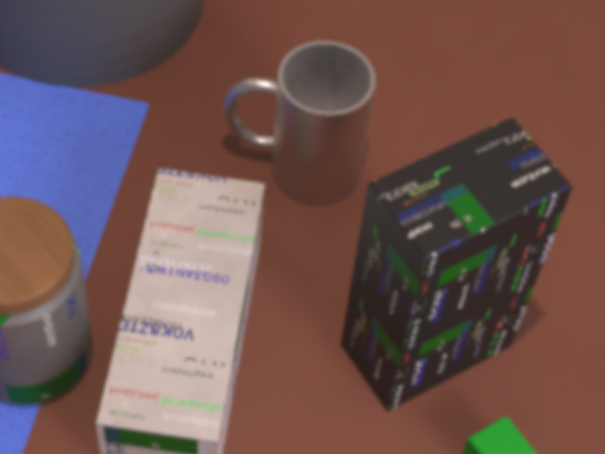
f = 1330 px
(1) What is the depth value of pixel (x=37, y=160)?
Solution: 0.959 m
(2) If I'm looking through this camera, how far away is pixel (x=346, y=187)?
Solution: 0.945 m
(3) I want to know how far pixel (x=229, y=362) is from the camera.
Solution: 0.798 m
